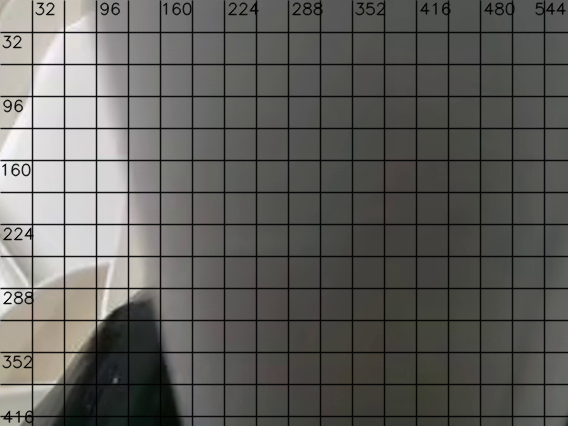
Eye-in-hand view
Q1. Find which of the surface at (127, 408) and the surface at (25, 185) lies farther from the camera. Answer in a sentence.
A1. Measured from the camera, the farther of the surface at (127, 408) and the surface at (25, 185) is the surface at (25, 185).

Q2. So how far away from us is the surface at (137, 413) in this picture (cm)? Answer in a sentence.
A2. From the look of it, the surface at (137, 413) is 6.1 cm from the camera.

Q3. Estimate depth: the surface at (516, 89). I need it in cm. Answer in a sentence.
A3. The depth of the surface at (516, 89) is 6.0 cm.

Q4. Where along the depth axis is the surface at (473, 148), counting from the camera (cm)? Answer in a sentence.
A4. The surface at (473, 148) lies at roughly 5.8 cm from the camera.

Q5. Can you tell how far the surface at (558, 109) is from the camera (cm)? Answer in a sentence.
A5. Along the camera's viewing axis, the surface at (558, 109) is 7.0 cm out.

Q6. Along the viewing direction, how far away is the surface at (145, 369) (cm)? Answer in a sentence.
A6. From the lens, the surface at (145, 369) is about 6.4 cm away.

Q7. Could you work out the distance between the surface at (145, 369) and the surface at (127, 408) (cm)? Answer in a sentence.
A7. As the crow flies, the surface at (145, 369) to the surface at (127, 408) is 0.4 cm.

